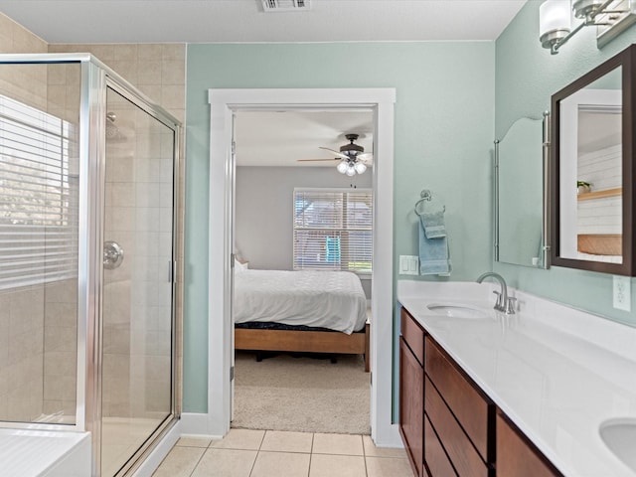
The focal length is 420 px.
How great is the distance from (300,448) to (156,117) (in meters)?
2.13

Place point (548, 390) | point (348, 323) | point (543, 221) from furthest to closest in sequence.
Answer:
point (348, 323), point (543, 221), point (548, 390)

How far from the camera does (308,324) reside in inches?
159

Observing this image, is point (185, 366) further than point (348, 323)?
No

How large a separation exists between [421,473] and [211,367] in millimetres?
1391

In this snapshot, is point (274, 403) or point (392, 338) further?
point (274, 403)

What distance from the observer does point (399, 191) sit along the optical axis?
2598mm

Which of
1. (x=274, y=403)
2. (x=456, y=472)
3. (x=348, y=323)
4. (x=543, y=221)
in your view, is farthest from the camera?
(x=348, y=323)

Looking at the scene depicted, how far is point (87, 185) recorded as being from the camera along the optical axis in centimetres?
177

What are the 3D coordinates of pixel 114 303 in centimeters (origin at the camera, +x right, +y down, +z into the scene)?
(-99, 32, 203)

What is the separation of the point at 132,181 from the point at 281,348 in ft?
7.94

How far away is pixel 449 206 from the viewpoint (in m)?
2.58

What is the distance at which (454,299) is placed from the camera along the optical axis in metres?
2.55

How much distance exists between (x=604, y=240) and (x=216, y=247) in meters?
2.02

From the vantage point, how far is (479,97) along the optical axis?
2.58m

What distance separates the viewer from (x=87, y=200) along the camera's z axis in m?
1.77

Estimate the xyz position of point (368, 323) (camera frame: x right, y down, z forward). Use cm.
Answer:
(50, 85, 418)

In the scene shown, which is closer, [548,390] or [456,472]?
[548,390]

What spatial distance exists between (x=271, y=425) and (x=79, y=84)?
2.30m

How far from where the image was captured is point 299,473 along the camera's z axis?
2.28m

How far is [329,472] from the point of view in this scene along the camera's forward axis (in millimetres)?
2293

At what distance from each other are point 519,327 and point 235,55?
7.39 ft

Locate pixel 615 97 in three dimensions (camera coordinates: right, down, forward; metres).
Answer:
(1.00, -0.47, 1.41)
